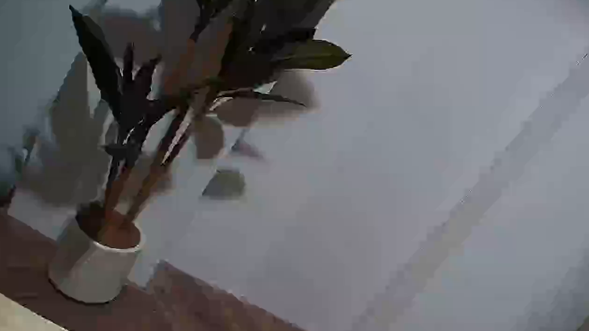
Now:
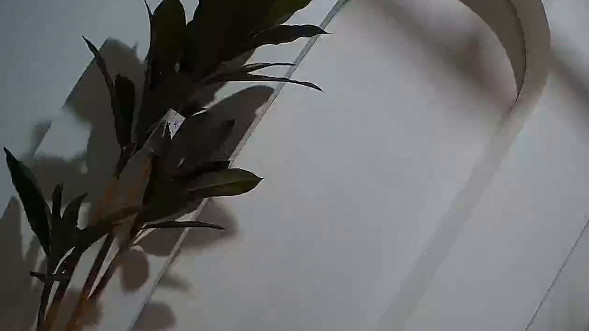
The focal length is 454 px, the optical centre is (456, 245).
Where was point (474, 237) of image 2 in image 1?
[563, 145]
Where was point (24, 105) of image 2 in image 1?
out of view
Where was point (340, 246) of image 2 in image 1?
[419, 133]
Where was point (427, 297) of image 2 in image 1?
[503, 201]
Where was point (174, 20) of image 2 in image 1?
out of view
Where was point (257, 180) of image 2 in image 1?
[344, 56]
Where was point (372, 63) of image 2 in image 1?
out of view
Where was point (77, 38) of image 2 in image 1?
out of view
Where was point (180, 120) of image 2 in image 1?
out of view
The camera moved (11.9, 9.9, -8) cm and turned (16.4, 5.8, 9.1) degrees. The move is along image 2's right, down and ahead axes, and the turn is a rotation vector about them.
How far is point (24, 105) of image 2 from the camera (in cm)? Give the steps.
Same point in image 1: out of view, so can't triangulate
Depth ≈ 121.0 cm
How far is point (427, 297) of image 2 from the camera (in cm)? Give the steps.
Same point in image 1: (503, 201)
Lens distortion: small
Without the rotation = (503, 201) rotated by (-16.4, -5.8, -9.1) degrees = (460, 328)
Parallax in x = 460 − 427 = 33 px
Pixels from centre = 460 − 456 = 4 px
Depth = (focal length × move right − pixels from centre × move ahead) ÷ parallax = (454 × 11.9 − 4 × (-8)) ÷ 33 = (5402.6 − (-32)) ÷ 33 = 5434.6 ÷ 33 = 164.7 cm
